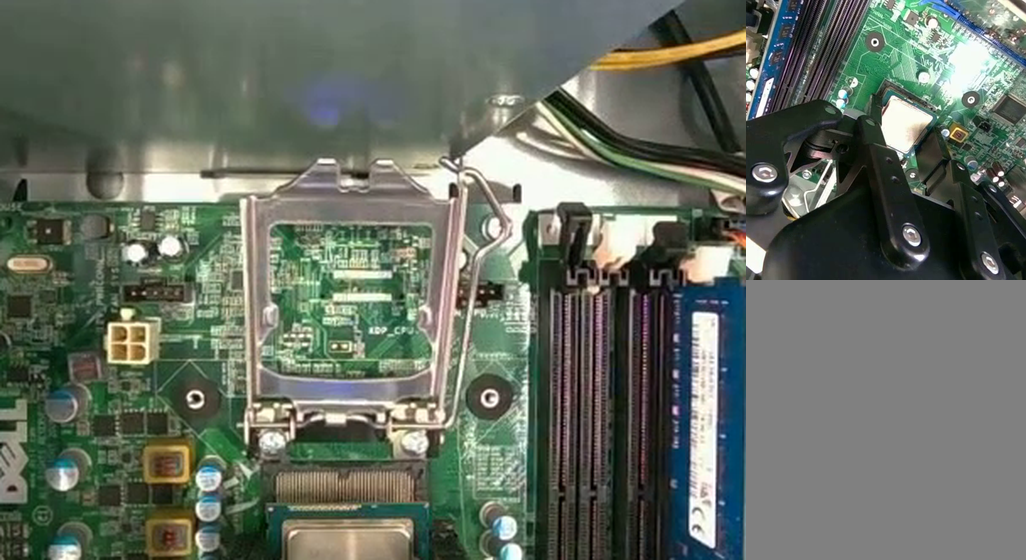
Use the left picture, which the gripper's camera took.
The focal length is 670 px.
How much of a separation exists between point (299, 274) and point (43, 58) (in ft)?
0.308

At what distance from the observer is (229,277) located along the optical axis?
0.166 metres

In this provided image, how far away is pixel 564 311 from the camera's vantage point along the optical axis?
6.88 inches

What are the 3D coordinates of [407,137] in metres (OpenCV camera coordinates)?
(0.007, -0.028, 0.134)

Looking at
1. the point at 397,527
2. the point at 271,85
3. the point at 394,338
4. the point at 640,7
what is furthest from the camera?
the point at 394,338

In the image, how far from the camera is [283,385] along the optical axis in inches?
6.43

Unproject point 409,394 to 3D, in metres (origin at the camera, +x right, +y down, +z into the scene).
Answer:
(0.009, 0.028, 0.167)

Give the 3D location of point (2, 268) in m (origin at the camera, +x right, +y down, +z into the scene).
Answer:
(-0.093, -0.003, 0.159)

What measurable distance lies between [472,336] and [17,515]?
0.408 feet

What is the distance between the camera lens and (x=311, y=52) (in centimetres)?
8.3

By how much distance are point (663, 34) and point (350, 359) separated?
0.407 feet

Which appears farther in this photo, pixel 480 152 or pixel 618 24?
pixel 480 152

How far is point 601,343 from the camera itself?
0.175 m

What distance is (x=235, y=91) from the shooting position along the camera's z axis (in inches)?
3.91

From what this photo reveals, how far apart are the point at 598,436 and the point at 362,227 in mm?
81

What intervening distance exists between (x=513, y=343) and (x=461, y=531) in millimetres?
50

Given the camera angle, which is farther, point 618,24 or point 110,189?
point 110,189

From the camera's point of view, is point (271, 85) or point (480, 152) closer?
point (271, 85)

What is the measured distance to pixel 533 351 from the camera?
6.95 inches

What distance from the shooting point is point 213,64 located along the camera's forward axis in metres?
0.087

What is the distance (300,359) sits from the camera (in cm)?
16.9

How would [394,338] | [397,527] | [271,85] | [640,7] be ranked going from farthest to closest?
[394,338] > [397,527] > [271,85] > [640,7]
